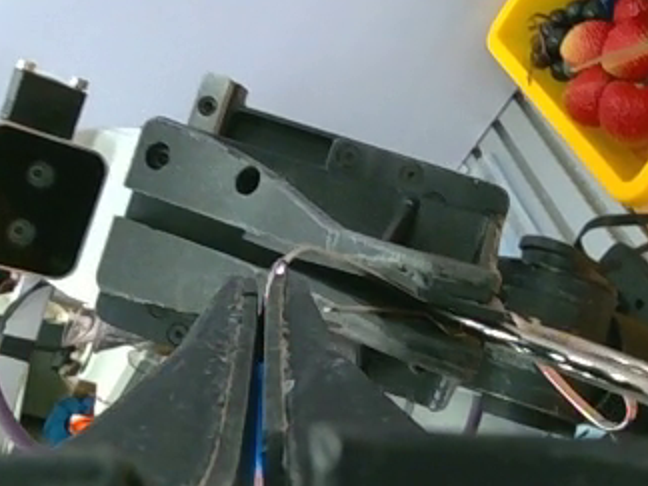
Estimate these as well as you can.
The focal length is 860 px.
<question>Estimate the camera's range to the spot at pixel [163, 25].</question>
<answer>64.6 cm</answer>
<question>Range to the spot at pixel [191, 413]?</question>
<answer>8.8 cm</answer>
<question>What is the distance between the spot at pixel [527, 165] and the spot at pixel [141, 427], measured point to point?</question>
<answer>62.8 cm</answer>
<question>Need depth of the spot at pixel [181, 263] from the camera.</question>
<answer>22.5 cm</answer>
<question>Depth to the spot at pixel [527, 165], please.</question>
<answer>68.2 cm</answer>
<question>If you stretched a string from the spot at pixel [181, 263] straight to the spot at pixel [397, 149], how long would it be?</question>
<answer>53.6 cm</answer>
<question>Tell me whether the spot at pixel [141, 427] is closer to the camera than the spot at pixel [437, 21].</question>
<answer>yes</answer>
